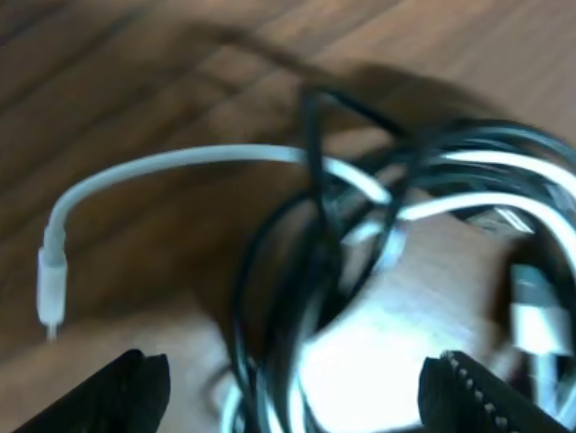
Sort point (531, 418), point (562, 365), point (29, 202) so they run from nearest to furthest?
point (531, 418), point (29, 202), point (562, 365)

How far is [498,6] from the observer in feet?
0.443

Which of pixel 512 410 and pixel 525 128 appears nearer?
pixel 512 410

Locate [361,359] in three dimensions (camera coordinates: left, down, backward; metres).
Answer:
(-0.022, 0.043, -0.137)

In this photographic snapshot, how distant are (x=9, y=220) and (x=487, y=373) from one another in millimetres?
112

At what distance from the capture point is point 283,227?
0.421 feet

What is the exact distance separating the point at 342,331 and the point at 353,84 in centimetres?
7.0

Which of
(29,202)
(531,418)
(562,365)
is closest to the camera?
(531,418)

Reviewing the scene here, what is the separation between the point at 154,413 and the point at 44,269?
0.043 m

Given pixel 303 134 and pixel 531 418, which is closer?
pixel 531 418

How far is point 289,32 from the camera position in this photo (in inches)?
4.86

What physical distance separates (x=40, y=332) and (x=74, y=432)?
6.0cm

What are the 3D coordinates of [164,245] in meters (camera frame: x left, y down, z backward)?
(0.033, 0.008, -0.123)

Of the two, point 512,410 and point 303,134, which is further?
point 303,134

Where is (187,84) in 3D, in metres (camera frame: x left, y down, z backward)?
(0.026, -0.034, -0.120)

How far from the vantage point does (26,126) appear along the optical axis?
113mm

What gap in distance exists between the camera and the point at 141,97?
0.118 meters

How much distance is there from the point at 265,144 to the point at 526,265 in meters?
0.090

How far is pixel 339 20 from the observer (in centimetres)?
12.6

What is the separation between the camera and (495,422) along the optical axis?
0.071 meters

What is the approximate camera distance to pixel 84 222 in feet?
0.387

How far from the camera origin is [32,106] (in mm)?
113

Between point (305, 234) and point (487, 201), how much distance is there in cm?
4.8
